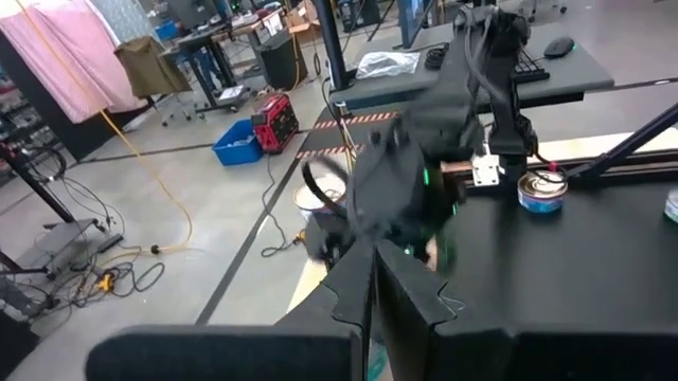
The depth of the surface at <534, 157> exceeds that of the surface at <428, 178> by 0.513 metres.
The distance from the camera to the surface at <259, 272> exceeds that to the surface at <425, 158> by 1.772 metres.
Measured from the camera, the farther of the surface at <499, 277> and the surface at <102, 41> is the surface at <102, 41>.
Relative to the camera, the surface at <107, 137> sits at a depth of 4.796 metres.
